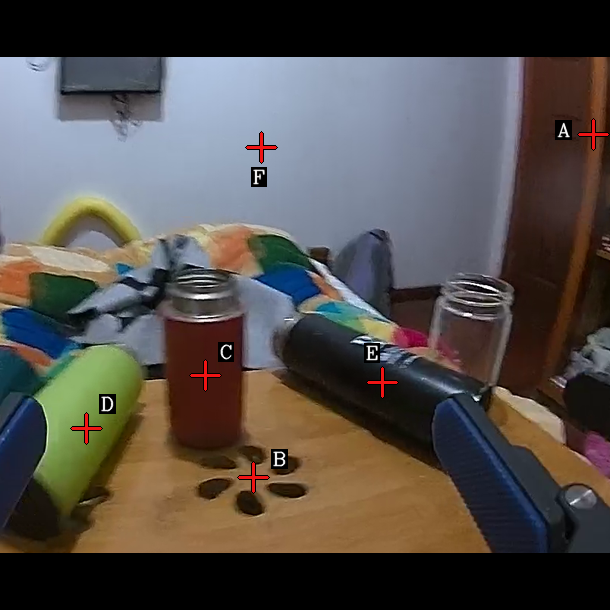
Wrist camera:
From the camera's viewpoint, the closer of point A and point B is point B.
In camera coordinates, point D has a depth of 27 centimeters.
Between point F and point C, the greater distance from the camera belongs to point F.
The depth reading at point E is 37 centimeters.
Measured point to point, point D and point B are 12 centimeters apart.
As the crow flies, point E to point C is 14 centimeters.
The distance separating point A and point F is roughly 133 centimeters.
